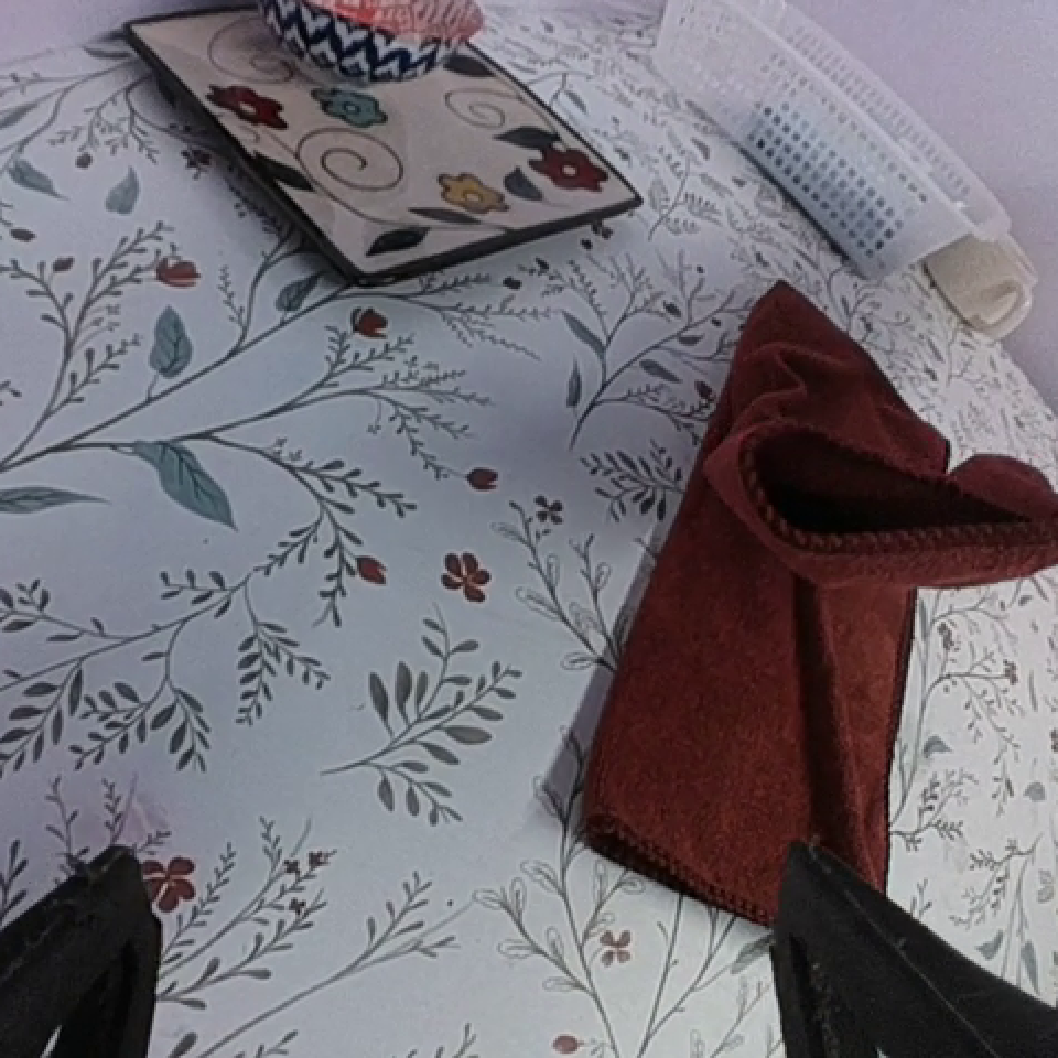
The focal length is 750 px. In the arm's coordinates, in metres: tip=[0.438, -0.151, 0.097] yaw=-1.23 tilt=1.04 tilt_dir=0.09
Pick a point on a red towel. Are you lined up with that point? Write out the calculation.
Red towel: pixel (746, 737)
Where the gripper would land, going straight down: (316, 908)
Gap right in the image ≈ 0.144 m
Gap up in the image ≈ 0.055 m
Image right, in the arm's axes = (cos(yaw), sin(yaw)) = (cos(-1.23), sin(-1.23)) = (0.334, -0.942)
Image up, in the arm's axes = (-sin(yaw), cos(yaw)) = (0.942, 0.334)
Move = gap right × image right + gap up × image up = 0.144 × (0.334, -0.942) + 0.055 × (0.942, 0.334) = (0.100, -0.117) m
Goal = tip + move = (0.438, -0.151) + (0.100, -0.117) = (0.538, -0.268) m
Distance to move = √(0.100² + (-0.117)²) = 0.154 m
Lined up (within 0.02 m)? 0.154 ≥ 0.02, so no
